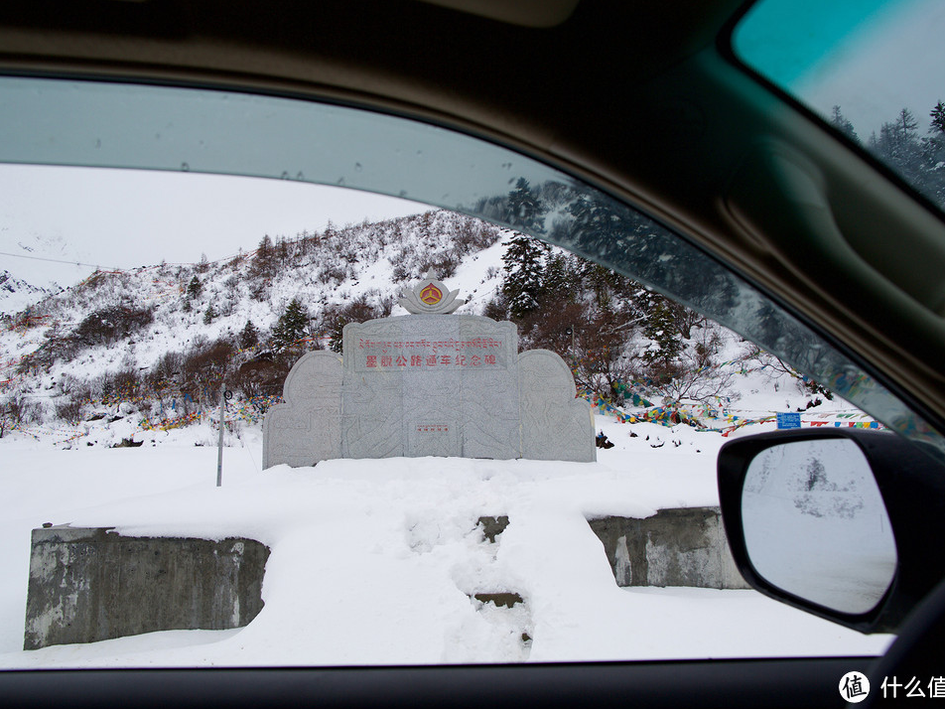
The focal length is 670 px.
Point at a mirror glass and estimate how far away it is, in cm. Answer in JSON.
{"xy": [818, 524], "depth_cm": 71.9}
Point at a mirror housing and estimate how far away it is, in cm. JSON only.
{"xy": [903, 507], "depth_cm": 59.6}
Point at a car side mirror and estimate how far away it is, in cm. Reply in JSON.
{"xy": [844, 521], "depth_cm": 68.9}
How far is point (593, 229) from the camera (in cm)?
67.2
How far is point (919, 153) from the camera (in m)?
0.610
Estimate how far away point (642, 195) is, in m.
0.641
